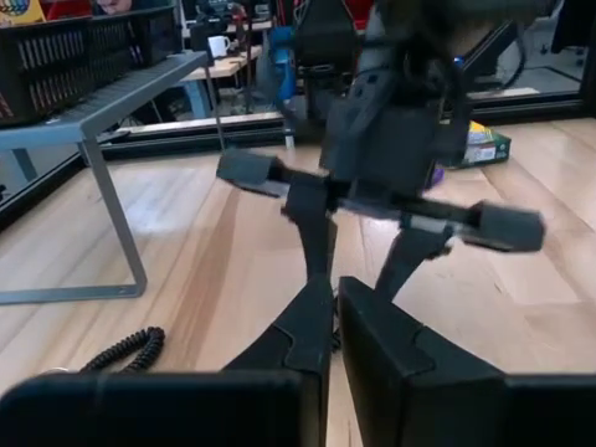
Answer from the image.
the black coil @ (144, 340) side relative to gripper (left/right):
left
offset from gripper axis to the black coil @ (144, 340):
left by 4 in / down by 4 in
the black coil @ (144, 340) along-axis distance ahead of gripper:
5 in
